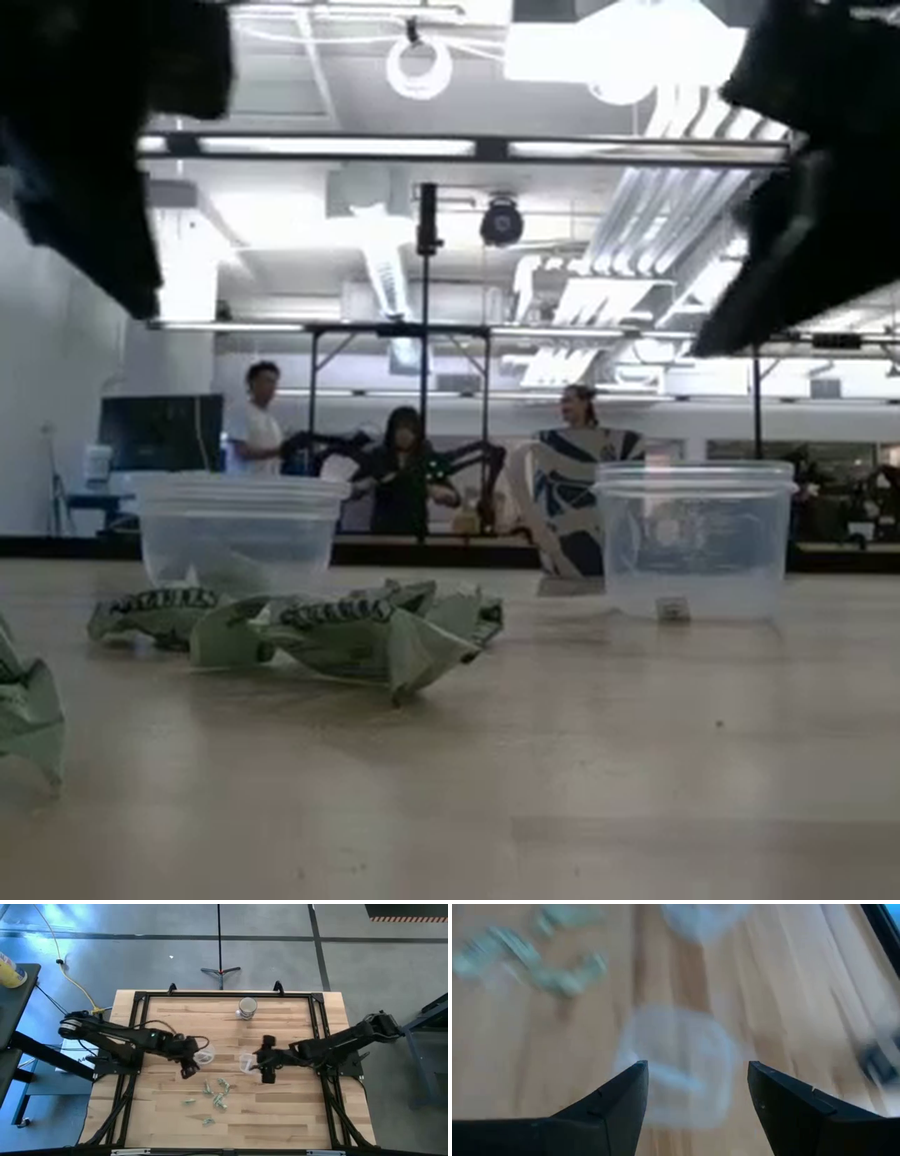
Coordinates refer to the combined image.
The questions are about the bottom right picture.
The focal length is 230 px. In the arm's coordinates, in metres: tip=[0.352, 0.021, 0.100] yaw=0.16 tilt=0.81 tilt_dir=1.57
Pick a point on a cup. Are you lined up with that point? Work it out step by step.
Cup: pixel (676, 1061)
Spot straight below the gripper: (669, 1102)
Gap right in the picture ≈ 0.006 m
Gap up in the picture ≈ 0.039 m
Picture right, in the arm's axes = (cos(yaw), sin(yaw)) = (cos(0.16), sin(0.16)) = (0.987, 0.159)
Picture up, in the arm's axes = (-sin(yaw), cos(yaw)) = (-0.159, 0.987)
Move = gap right * picture right + gap up * picture up = 0.006 * (0.987, 0.159) + 0.039 * (-0.159, 0.987) = (0.000, 0.039) m
New position = tip + move = (0.352, 0.021) + (0.000, 0.039) = (0.352, 0.060) m
Length of the move = sqrt(0.000^2 + 0.039^2) = 0.039 m
Lined up (within 0.02 m)? 0.039 >= 0.02, so no
